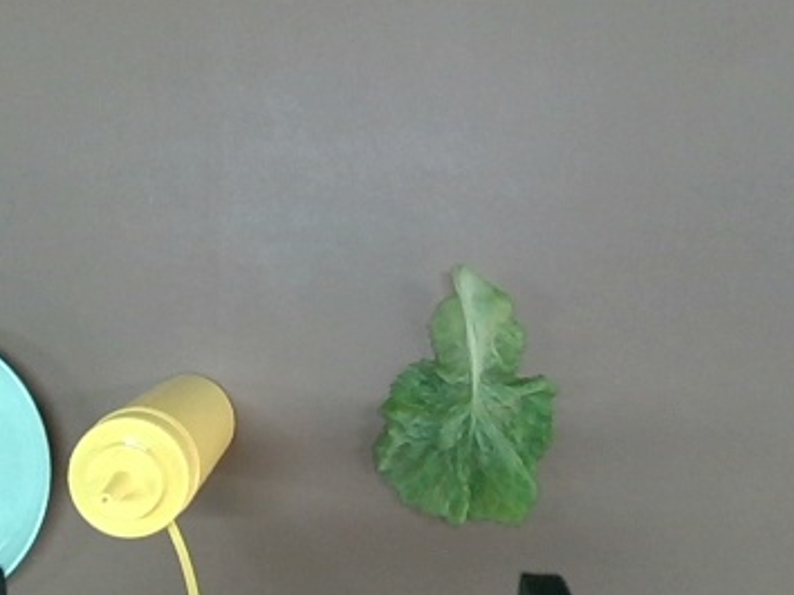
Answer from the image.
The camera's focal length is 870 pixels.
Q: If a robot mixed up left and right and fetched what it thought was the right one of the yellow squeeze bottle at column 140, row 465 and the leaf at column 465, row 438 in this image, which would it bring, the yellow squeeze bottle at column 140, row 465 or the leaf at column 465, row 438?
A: The yellow squeeze bottle.
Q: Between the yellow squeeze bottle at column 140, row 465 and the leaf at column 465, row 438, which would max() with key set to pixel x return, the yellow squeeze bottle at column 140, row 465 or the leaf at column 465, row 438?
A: The leaf.
